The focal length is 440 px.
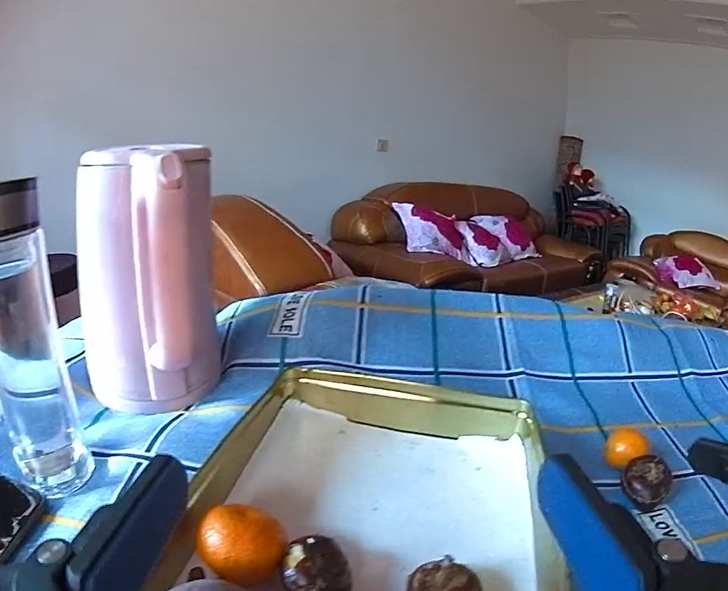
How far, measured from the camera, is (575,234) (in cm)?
375.7

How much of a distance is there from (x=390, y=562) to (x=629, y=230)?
451.1 cm

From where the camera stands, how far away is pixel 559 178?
4.272 m

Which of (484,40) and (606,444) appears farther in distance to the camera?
(484,40)

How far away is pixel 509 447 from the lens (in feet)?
1.014

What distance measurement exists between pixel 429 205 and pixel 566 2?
2.558m

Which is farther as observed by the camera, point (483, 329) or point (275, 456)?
point (483, 329)

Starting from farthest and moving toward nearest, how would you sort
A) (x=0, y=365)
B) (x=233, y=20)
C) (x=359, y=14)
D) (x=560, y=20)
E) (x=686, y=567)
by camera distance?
1. (x=560, y=20)
2. (x=359, y=14)
3. (x=233, y=20)
4. (x=0, y=365)
5. (x=686, y=567)

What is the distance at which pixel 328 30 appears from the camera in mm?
2433

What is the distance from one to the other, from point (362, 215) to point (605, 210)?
7.925 ft

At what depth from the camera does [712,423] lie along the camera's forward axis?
1.136 feet

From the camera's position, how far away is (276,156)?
2.510m

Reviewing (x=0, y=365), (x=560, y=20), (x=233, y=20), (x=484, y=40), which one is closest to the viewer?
(x=0, y=365)

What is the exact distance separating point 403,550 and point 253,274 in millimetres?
1072

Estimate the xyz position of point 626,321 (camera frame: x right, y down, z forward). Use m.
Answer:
(0.321, 0.025, 0.463)

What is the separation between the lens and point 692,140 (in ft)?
10.186

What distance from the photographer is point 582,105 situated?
3971 millimetres

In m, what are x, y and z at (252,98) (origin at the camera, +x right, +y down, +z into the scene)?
(-0.643, -1.164, 2.307)

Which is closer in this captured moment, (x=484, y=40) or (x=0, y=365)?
(x=0, y=365)

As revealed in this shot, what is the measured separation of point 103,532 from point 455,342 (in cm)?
40.8

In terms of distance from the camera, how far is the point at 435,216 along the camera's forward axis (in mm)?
2631

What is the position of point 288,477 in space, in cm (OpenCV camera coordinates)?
(-5.1, 12.2, 27.3)

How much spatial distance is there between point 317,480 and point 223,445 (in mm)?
74
